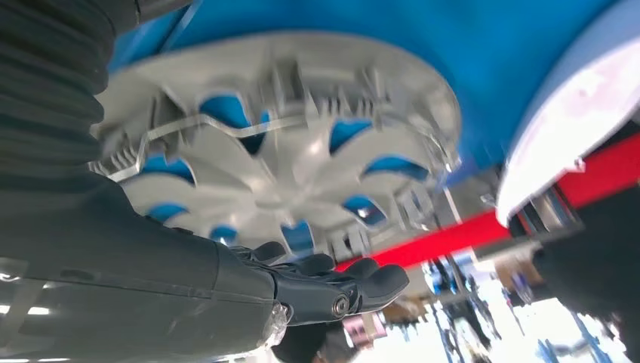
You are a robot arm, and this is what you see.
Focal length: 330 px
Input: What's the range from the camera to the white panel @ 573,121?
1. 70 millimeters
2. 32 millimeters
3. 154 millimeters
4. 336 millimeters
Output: 4. 336 millimeters
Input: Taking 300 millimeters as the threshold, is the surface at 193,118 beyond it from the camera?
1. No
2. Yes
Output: 1. No
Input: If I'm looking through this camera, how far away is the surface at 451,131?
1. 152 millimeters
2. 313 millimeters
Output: 2. 313 millimeters
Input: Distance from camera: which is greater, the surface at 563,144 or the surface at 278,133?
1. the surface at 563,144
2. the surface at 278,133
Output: 1. the surface at 563,144
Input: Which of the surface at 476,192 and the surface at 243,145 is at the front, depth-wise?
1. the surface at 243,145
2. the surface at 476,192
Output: 1. the surface at 243,145
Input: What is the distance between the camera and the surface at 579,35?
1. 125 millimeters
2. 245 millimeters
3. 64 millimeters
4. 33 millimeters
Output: 2. 245 millimeters
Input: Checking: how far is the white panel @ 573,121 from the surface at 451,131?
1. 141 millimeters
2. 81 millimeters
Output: 1. 141 millimeters
